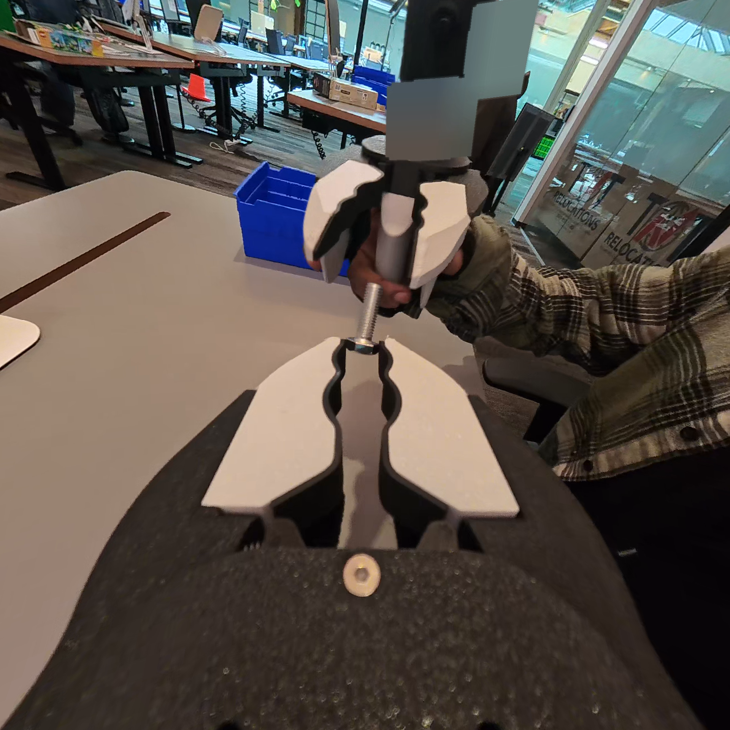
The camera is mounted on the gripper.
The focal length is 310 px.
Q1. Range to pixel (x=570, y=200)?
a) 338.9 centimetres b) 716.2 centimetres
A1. a

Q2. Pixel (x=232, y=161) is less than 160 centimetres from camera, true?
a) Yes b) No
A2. b

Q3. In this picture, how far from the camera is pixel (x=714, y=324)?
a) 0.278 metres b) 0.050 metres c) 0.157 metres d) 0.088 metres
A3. a

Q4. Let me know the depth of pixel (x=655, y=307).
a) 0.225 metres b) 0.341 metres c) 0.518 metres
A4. b

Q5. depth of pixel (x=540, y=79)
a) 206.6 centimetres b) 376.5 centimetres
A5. b

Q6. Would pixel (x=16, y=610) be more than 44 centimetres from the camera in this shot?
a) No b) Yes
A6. a

